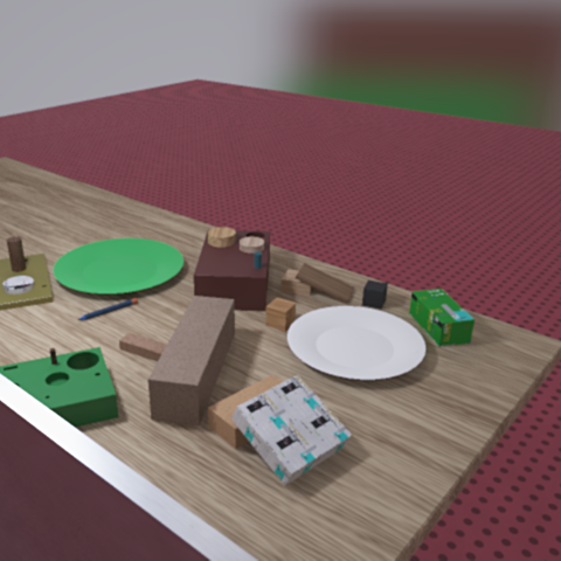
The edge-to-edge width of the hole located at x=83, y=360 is 42 mm.
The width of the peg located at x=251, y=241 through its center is 43 mm.
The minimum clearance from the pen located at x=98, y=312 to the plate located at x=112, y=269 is 12 mm.
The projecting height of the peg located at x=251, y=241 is 11 mm.
